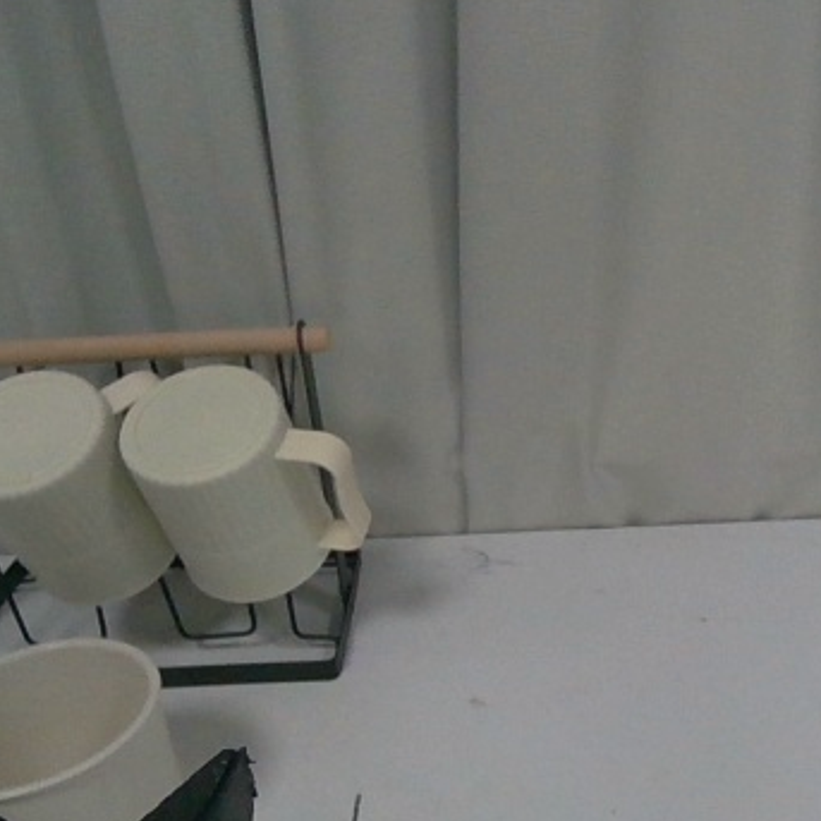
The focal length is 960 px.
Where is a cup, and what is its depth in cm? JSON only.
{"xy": [216, 455], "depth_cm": 42.4}
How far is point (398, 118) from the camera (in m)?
0.48
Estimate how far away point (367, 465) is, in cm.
61.5
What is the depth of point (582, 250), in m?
0.53
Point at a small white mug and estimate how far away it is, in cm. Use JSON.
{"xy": [51, 738], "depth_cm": 41.9}
